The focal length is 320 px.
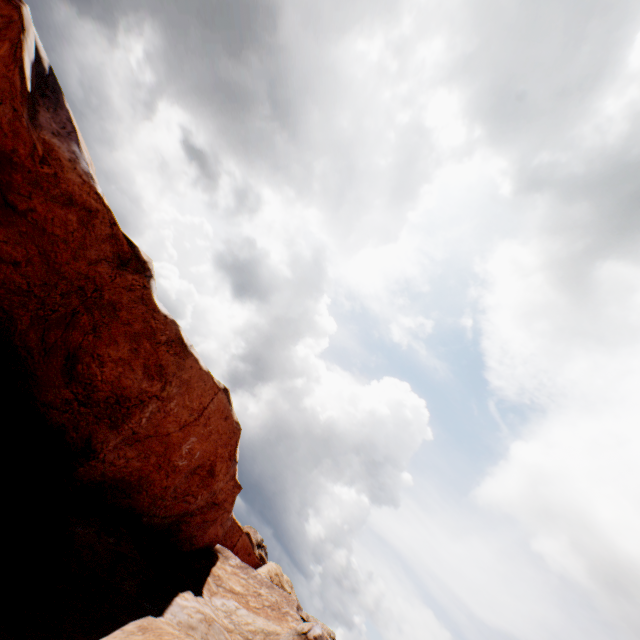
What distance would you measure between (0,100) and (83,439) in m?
15.0

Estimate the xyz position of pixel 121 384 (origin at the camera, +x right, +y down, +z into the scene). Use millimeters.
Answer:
(-9644, 3134, 15547)

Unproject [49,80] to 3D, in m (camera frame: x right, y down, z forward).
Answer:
(-11.81, -10.45, 13.97)

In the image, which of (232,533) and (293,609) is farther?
(232,533)

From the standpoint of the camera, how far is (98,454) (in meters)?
16.3

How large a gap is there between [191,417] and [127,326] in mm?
6417

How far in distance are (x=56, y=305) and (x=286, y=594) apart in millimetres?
29734

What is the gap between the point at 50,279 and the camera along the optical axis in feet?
48.3

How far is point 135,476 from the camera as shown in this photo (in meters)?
18.6

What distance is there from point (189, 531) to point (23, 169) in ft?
89.7

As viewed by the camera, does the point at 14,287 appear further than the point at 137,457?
No

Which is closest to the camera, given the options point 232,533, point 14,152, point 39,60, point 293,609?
point 14,152

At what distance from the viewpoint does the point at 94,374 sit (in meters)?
15.2

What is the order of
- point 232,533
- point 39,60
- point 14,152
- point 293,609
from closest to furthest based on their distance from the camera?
point 14,152, point 39,60, point 293,609, point 232,533

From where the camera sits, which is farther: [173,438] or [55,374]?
[173,438]

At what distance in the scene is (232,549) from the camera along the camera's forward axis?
39750 mm

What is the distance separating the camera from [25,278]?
14.4 m

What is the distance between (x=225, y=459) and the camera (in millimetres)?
22875

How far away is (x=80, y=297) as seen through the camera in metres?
15.1

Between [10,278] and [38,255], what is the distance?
5.13 feet

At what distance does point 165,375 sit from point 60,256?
23.4 feet

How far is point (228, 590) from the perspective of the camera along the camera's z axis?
24562 mm

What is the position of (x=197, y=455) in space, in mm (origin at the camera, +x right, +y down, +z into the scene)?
(-7758, 8581, 20266)
